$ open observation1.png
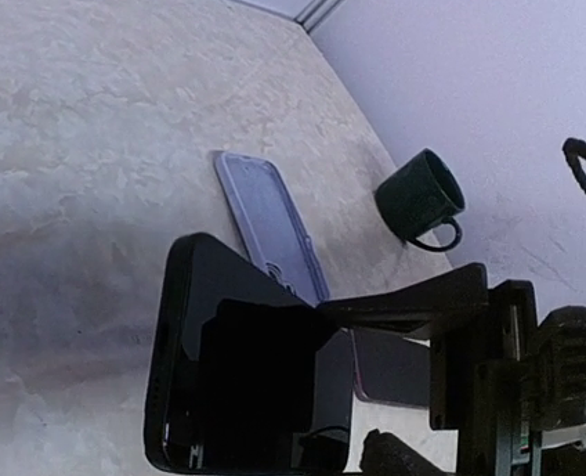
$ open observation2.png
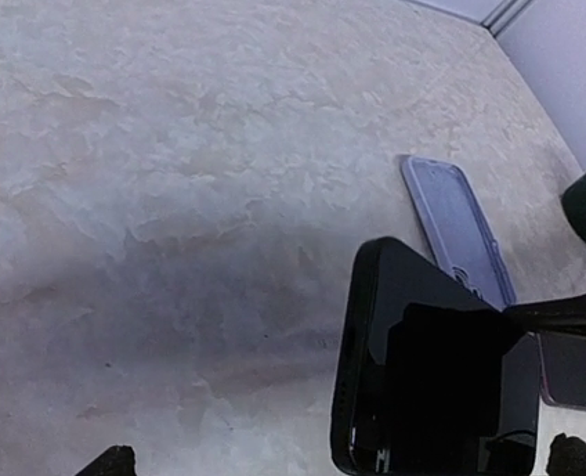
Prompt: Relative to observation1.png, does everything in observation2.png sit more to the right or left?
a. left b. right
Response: b

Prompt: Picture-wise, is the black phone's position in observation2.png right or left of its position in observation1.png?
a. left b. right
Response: b

